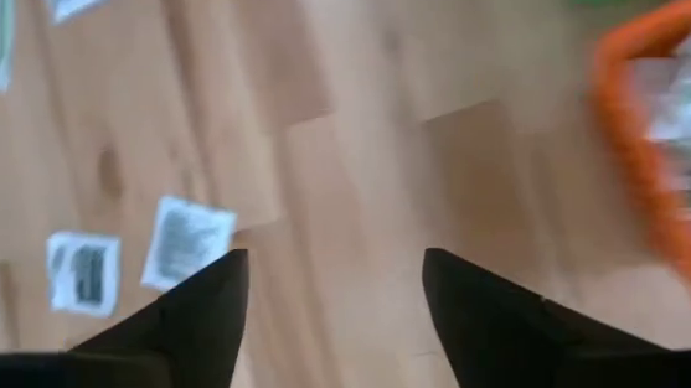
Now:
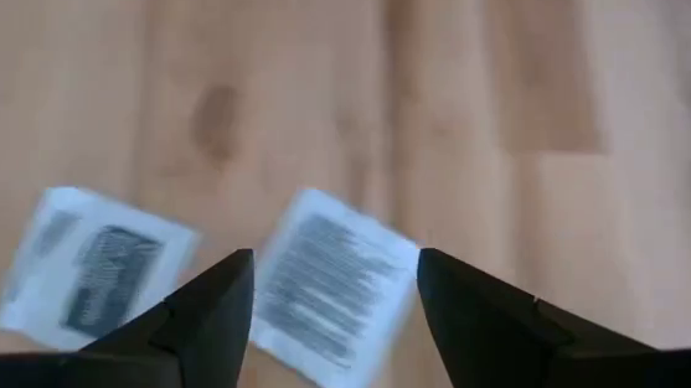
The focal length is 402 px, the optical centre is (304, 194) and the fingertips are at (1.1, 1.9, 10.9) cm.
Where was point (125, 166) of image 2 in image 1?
[75, 214]
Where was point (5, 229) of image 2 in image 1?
[38, 264]
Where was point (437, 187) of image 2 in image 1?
[231, 173]
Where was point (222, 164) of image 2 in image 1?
[118, 197]
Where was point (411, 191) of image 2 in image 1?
[217, 180]
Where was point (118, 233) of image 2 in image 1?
[83, 251]
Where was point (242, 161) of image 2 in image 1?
[128, 192]
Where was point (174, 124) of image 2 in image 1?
[89, 180]
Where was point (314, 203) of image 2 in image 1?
[168, 205]
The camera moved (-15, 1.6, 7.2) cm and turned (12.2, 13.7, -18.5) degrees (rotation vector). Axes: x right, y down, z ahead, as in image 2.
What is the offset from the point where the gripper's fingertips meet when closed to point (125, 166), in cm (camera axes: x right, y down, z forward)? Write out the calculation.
Match in image 1: (75, 214)
Lens distortion: small
Corrected for the turn = (75, 214) rotated by (-12.2, -13.7, 18.5) degrees = (-87, 205)
Parallax in x = -87 - 125 = -212 px
Pixels from centre = -87 - 304 = -391 px
Depth = (focal length * move right - pixels from centre * move ahead) / parallax = (402 * (-15) - (-391) * 7.2) / (-212) = (-6030 - (-2815.2)) / (-212) = -3214.8 / (-212) = 15.2 cm
Right of the camera = (x - centre x) * depth / focal length = (125 - 304) * 15.2 / 402 = -6.8 cm
Down from the camera = (y - centre y) * depth / focal length = (166 - 194) * 15.2 / 402 = -1.1 cm
From the fingertips = (right, down, depth) - fingertips = (-6.8, -1.1, 15.2) - (1.1, 1.9, 10.9) = (-7.9, -3.0, 4.3) cm
If I closed now, would that point be between the fingertips? no
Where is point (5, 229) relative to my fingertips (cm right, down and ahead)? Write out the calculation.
Match in image 1: (38, 264)
Lens distortion: small
Corrected for the turn = (38, 264) rotated by (-12.2, -13.7, 18.5) degrees = (-174, 249)
Parallax in x = -174 - 5 = -179 px
Pixels from centre = -174 - 304 = -478 px
Depth = (focal length * move right - pixels from centre * move ahead) / parallax = (402 * (-15) - (-478) * 7.2) / (-179) = (-6030 - (-3441.6)) / (-179) = -2588.4 / (-179) = 14.5 cm
Right of the camera = (x - centre x) * depth / focal length = (5 - 304) * 14.5 / 402 = -10.8 cm
Down from the camera = (y - centre y) * depth / focal length = (229 - 194) * 14.5 / 402 = 1.3 cm
From the fingertips = (right, down, depth) - fingertips = (-10.8, 1.3, 14.5) - (1.1, 1.9, 10.9) = (-11.9, -0.6, 3.6) cm
If I closed now, would that point be between the fingertips? no
